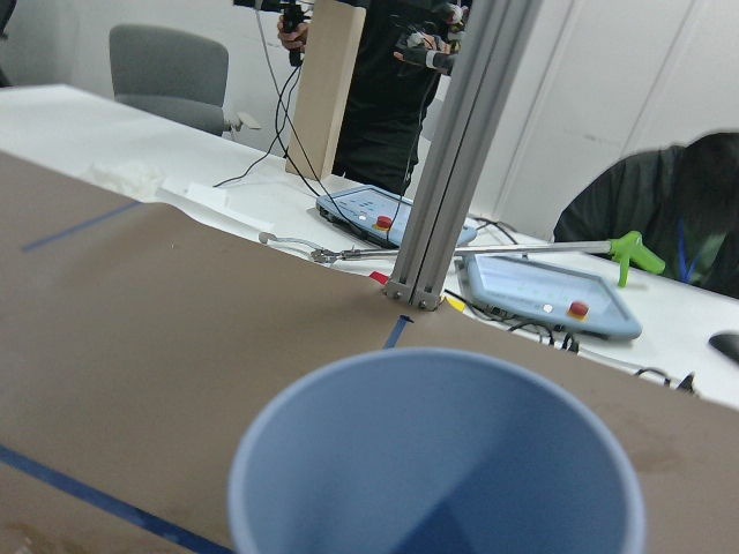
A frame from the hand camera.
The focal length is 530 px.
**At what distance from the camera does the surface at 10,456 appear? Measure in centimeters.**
roughly 35.3cm

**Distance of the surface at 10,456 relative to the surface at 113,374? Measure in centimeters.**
roughly 10.0cm

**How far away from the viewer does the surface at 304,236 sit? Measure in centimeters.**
roughly 100.6cm

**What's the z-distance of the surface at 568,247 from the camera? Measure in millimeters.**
roughly 1074mm

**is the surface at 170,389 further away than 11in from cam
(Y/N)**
Y

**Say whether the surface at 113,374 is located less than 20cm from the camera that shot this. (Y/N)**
N

